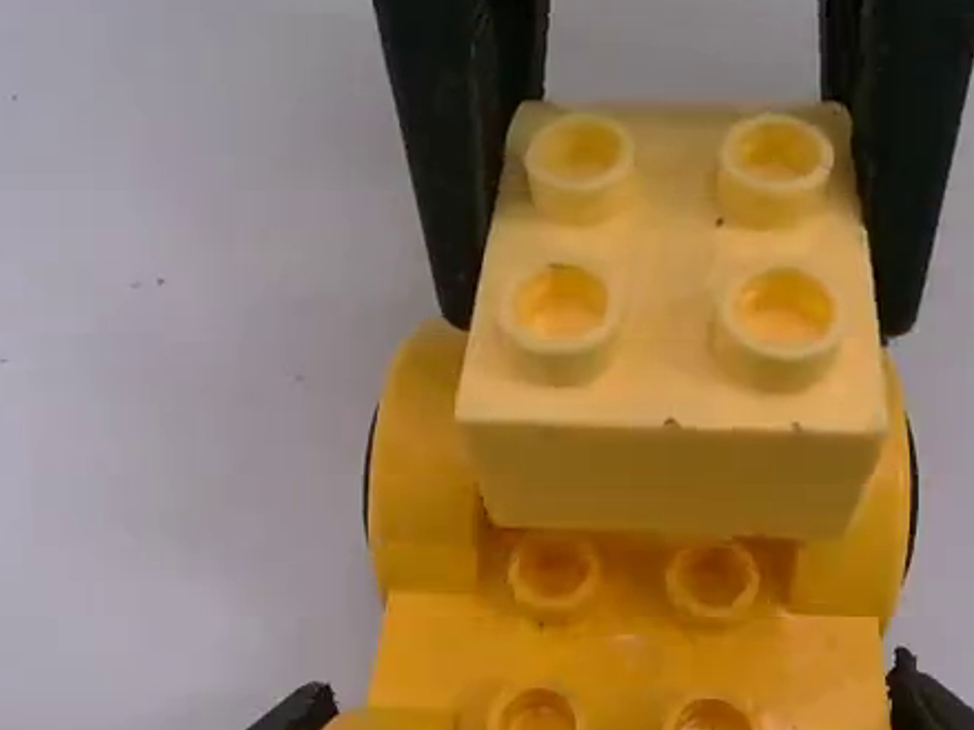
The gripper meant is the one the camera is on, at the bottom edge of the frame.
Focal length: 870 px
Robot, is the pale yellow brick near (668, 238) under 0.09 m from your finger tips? yep
